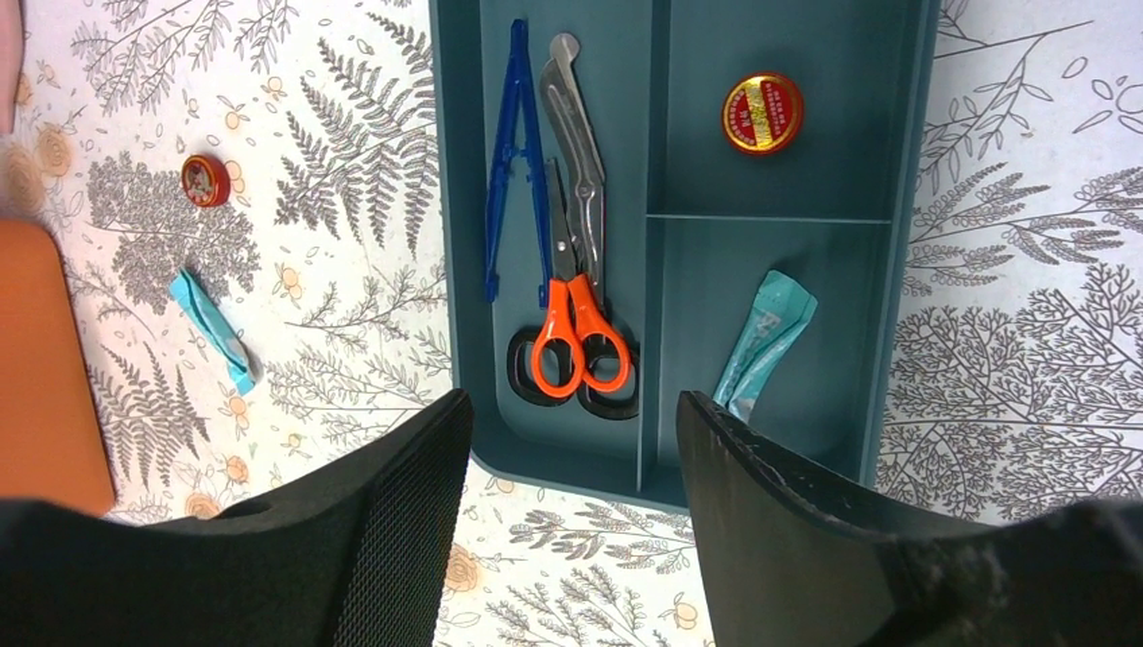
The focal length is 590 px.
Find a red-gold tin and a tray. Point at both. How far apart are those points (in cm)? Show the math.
Red-gold tin: pixel (763, 108), depth: about 18.7 cm
Tray: pixel (724, 216), depth: about 18.7 cm
Gap across the image: about 3.7 cm
Depth gap = 18.7 - 18.7 = 0.0 cm
Total distance = sqrt(gap across the image^2 + depth gap^2) = sqrt(3.7^2 + 0.0^2) = 3.7 cm
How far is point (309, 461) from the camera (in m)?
0.322
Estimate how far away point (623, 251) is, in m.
0.224
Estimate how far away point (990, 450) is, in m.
0.196
